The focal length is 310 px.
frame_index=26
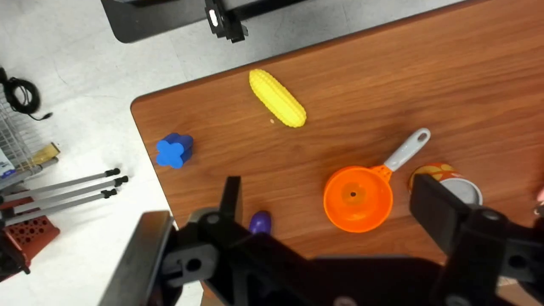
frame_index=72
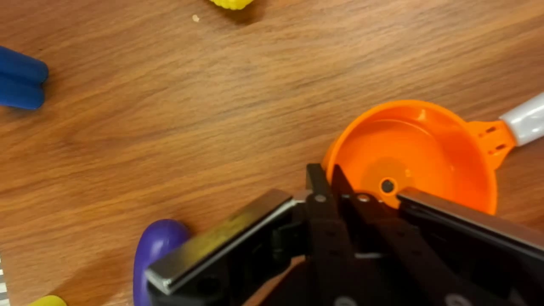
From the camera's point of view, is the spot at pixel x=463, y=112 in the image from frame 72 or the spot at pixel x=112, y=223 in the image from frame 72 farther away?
the spot at pixel x=112, y=223 in the image from frame 72
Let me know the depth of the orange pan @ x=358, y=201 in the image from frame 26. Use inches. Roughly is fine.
~17 inches
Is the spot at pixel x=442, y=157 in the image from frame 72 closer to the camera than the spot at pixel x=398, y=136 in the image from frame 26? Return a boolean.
true
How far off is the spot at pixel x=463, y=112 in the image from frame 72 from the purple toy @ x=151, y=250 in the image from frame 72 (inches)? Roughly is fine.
~8 inches
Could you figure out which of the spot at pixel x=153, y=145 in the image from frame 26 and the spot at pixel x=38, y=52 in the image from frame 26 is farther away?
the spot at pixel x=38, y=52 in the image from frame 26
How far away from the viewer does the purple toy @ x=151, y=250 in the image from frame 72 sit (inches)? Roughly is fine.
~7 inches
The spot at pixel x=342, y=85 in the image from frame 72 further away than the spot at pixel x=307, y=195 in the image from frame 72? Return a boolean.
true
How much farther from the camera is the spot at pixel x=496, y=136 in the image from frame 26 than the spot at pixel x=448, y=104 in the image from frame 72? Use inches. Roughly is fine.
8 inches
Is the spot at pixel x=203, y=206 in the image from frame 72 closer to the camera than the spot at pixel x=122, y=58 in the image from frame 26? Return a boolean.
true
